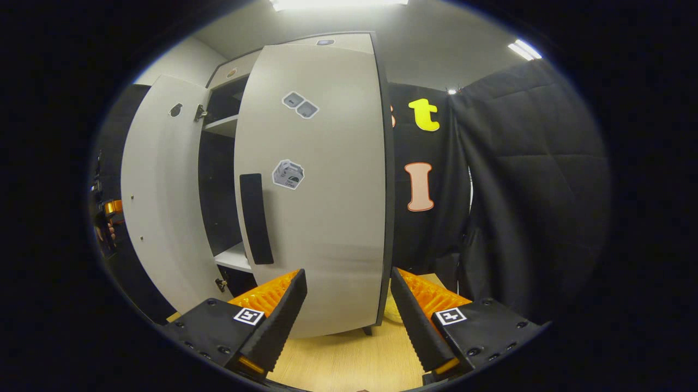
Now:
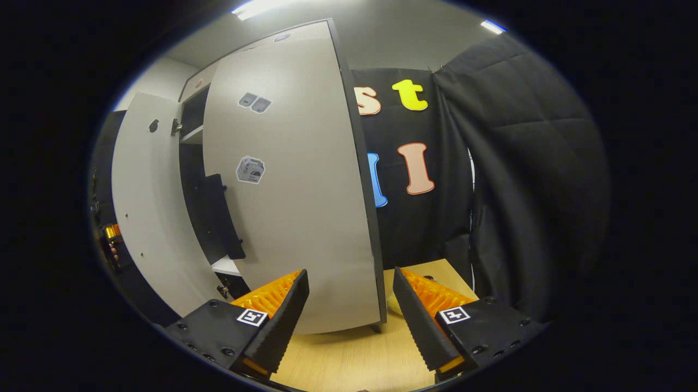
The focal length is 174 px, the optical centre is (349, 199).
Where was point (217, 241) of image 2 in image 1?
[222, 234]
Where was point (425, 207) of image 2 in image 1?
[422, 224]
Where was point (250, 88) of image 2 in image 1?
[295, 89]
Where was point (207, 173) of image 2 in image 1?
[239, 170]
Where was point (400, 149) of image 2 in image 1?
[407, 167]
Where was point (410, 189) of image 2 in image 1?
[411, 206]
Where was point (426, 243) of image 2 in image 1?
[418, 257]
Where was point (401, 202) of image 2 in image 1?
[400, 217]
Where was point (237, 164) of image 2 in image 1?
[274, 166]
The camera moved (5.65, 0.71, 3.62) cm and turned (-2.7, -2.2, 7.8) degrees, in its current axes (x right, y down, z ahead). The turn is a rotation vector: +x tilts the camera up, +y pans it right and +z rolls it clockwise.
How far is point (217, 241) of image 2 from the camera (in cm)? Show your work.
Same point in image 1: (222, 234)
Lens distortion: too large to triangulate
Estimated depth ~ 44.5 cm
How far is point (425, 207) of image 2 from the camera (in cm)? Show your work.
Same point in image 1: (422, 224)
Lens distortion: small
Corrected for the turn = (422, 224) rotated by (2.7, 2.2, -7.8) degrees = (432, 205)
Parallax in x = 432 - 425 = 7 px, too small to triangulate
Estimated depth ~ 92.7 cm
